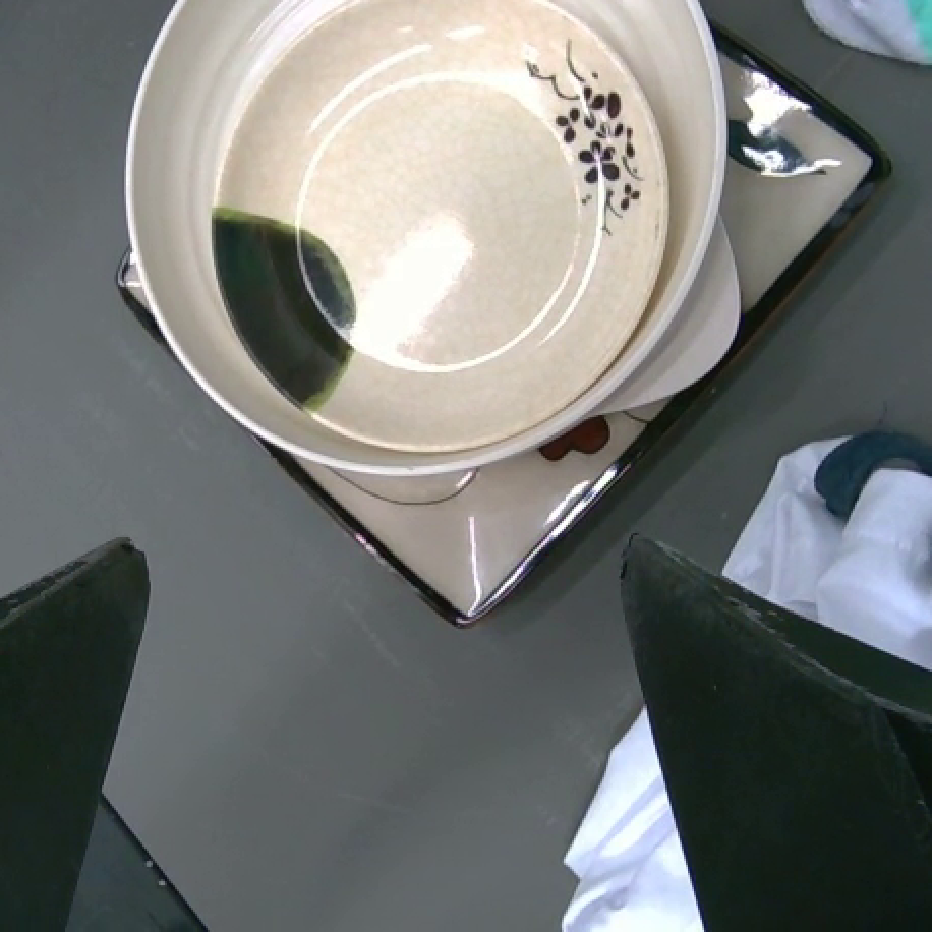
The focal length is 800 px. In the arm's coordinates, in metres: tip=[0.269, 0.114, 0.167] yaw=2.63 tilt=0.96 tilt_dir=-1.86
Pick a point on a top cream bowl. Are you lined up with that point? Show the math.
Top cream bowl: pixel (247, 7)
Going straight down, the gripper lands at: (505, 529)
Gap right in the image ≈ -0.082 m
Gap up in the image ≈ 0.180 m
Image right, in the arm's axes = (cos(yaw), sin(yaw)) = (cos(2.63), sin(2.63)) = (-0.872, 0.490)
Image up, in the arm's axes = (-sin(yaw), cos(yaw)) = (-0.490, -0.872)
Move = gap right · image right + gap up · image up = -0.082 · (-0.872, 0.490) + 0.180 · (-0.490, -0.872) = (-0.017, -0.197) m
New position = tip + move = (0.269, 0.114) + (-0.017, -0.197) = (0.252, -0.083) m
Length of the move = √((-0.017)² + (-0.197)²) = 0.198 m
Lined up (within 0.02 m)? 0.198 ≥ 0.02, so no
